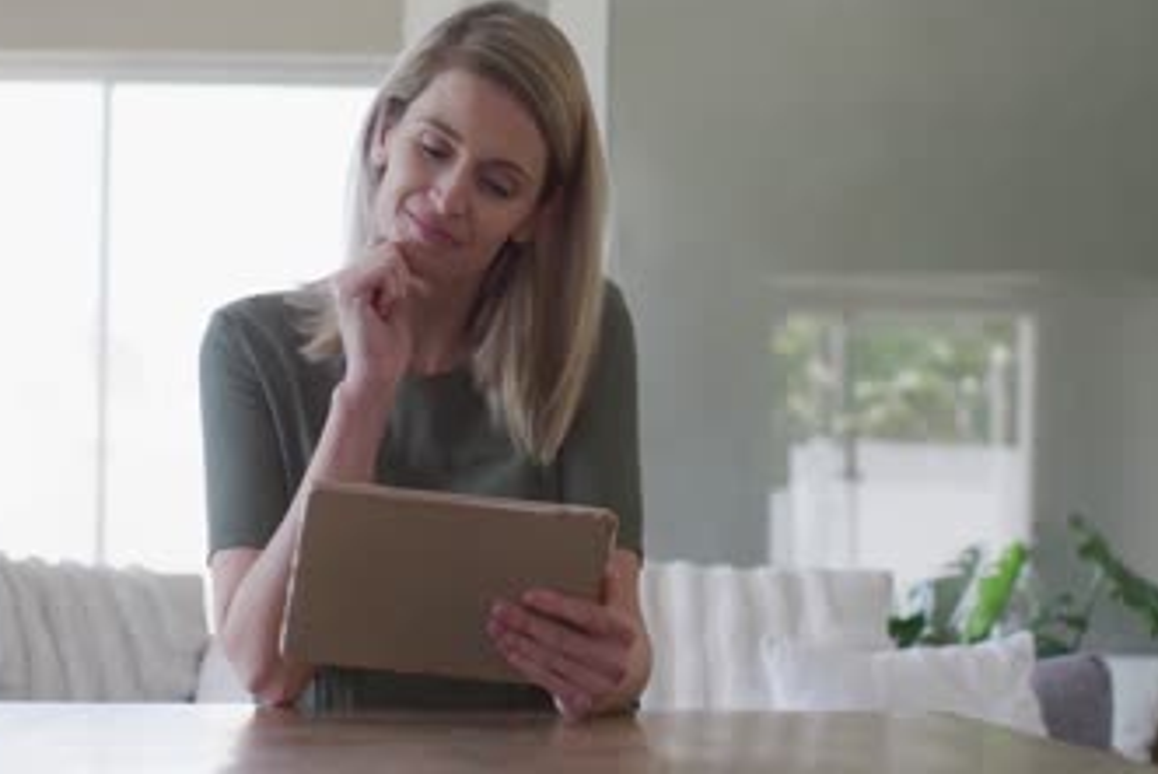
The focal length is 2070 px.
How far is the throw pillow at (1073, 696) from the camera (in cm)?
334.6
